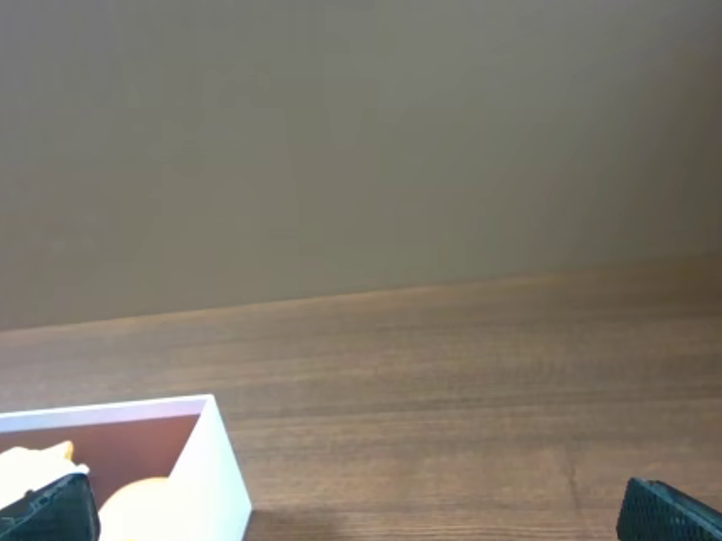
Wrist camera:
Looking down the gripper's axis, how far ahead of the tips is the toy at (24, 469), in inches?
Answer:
about 5.9in
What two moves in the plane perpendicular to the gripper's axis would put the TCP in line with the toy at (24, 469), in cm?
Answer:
left by 18.5cm; down by 12.8cm
